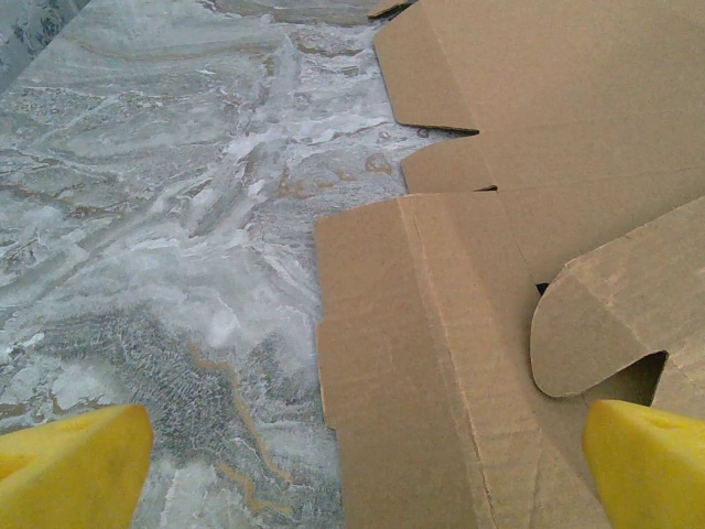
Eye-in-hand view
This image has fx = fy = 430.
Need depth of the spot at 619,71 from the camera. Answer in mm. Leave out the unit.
243
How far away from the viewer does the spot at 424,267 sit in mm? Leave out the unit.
173
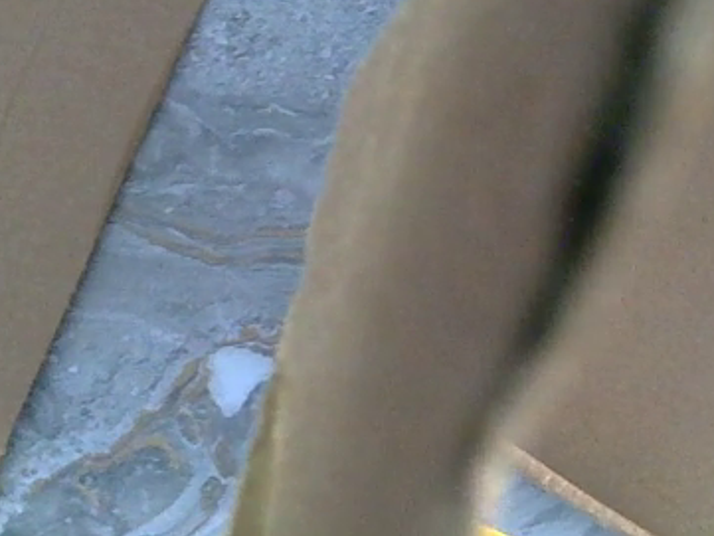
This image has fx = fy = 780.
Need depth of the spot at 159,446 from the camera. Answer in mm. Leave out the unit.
222
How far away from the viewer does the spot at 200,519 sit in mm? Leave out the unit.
219
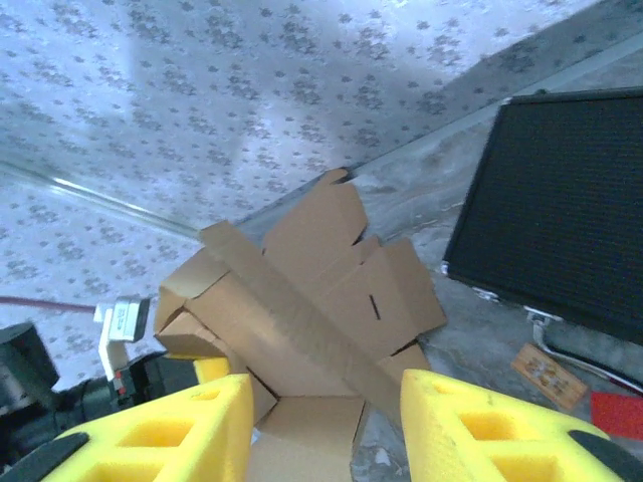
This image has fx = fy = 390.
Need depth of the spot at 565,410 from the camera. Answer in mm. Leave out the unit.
337
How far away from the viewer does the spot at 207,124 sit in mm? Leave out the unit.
610
